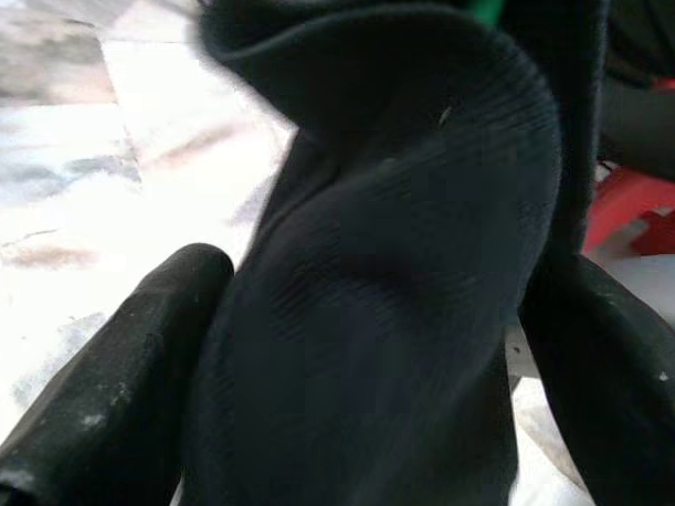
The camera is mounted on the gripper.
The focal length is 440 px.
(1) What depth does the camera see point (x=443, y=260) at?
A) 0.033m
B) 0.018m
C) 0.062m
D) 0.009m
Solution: C)
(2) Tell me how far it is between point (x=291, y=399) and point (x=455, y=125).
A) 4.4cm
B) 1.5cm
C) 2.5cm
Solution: A)
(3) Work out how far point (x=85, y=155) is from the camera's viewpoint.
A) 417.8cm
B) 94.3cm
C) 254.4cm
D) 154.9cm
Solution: B)
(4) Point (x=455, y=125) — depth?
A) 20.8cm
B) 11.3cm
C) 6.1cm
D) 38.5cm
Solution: C)
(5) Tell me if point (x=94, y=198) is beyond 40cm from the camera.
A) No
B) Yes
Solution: B)
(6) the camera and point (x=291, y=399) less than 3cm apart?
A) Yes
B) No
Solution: B)
